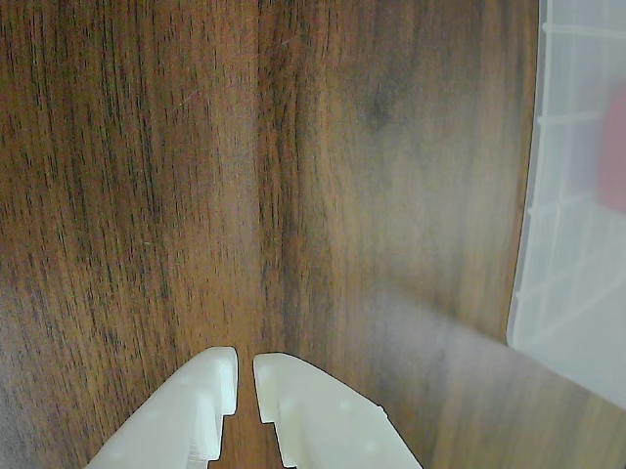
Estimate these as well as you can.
camera depth of the box wall near (x=548, y=245): 10.3 inches
camera range to pixel (x=162, y=181): 5.9 inches
more remote of pixel (x=558, y=98) and pixel (x=229, y=162): pixel (x=558, y=98)
